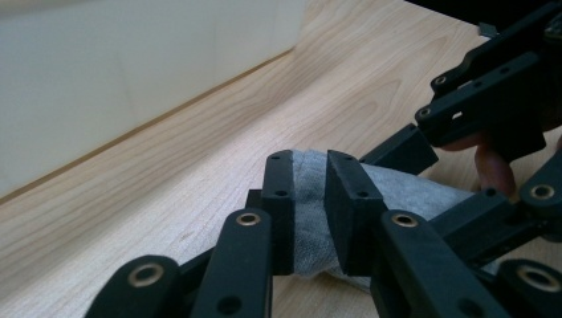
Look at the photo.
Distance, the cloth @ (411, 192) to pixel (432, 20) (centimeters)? roughly 35.9 cm
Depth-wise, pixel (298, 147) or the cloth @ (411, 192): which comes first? the cloth @ (411, 192)
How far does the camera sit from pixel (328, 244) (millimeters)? roughly 93 mm
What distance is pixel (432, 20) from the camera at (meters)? roughly 0.366 m
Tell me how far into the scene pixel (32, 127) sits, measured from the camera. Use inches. roughly 4.4 in
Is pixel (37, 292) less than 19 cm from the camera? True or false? true
